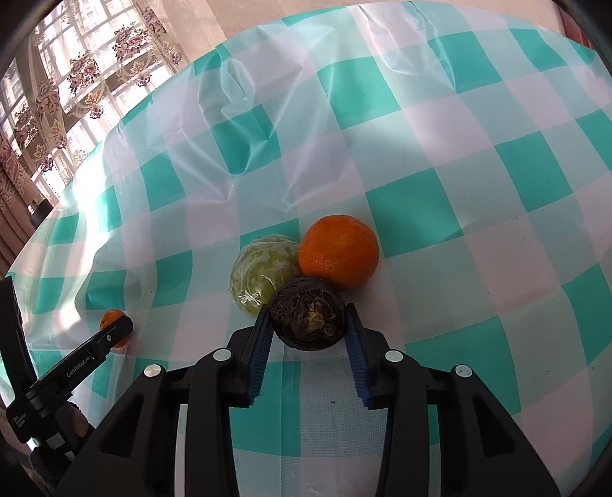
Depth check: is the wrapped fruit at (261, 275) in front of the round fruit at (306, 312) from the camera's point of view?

no

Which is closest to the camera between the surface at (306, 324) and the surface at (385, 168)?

surface at (306, 324)

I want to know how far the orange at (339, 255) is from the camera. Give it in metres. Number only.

0.116

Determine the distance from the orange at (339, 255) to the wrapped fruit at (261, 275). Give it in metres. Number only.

0.046

